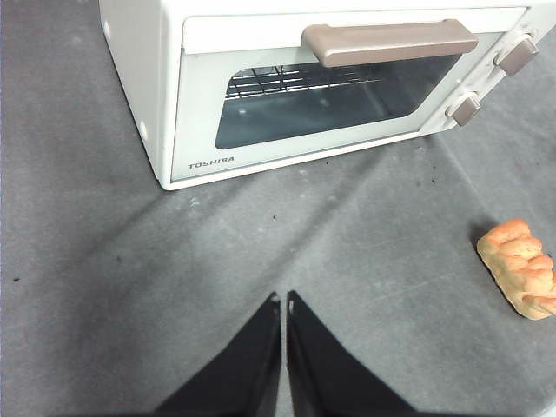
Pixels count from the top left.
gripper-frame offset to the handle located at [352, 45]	right 4.1 cm, up 8.0 cm, forward 14.5 cm
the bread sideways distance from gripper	right 24.1 cm
